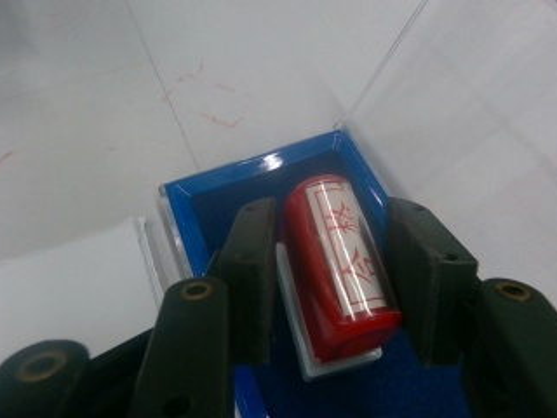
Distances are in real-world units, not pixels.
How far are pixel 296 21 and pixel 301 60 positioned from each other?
3.5 centimetres

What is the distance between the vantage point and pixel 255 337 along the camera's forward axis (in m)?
0.08

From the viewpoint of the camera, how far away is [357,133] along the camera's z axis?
192 mm

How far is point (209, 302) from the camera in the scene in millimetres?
68

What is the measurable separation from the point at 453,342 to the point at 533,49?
0.22 meters

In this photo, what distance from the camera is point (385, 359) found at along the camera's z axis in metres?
0.12

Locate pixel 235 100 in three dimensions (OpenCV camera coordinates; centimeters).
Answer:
(-2.2, -5.8, 20.1)

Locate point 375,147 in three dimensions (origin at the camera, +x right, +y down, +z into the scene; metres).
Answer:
(0.049, -0.031, 0.188)

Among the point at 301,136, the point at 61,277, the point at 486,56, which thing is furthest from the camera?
the point at 486,56

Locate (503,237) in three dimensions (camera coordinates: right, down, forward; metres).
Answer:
(0.101, 0.013, 0.164)

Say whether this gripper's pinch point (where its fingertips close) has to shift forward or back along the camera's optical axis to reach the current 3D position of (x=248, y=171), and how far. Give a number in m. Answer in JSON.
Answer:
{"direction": "forward", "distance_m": 0.048}

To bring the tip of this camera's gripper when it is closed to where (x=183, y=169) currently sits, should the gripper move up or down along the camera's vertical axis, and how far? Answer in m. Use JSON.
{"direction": "up", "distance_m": 0.025}

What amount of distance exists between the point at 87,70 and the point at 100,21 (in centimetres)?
4.2

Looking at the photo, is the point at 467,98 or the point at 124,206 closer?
the point at 124,206

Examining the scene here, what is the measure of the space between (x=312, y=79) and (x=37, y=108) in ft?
0.47

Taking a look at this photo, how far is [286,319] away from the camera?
4.43 inches

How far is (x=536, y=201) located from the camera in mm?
173

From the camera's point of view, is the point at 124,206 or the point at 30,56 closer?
the point at 124,206

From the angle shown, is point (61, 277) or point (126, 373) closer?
point (126, 373)

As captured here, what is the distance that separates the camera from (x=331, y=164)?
6.43 inches

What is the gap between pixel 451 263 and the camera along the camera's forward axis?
2.74 inches

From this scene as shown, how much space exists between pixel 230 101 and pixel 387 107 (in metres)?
0.08

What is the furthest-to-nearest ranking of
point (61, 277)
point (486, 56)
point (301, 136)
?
point (486, 56) → point (301, 136) → point (61, 277)

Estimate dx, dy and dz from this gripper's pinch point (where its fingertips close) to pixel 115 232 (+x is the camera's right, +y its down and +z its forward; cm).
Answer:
(-8.1, 0.3, 4.7)

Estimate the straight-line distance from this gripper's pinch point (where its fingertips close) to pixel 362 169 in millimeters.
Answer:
57

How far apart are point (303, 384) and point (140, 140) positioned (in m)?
0.14

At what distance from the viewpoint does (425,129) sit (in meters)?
0.19
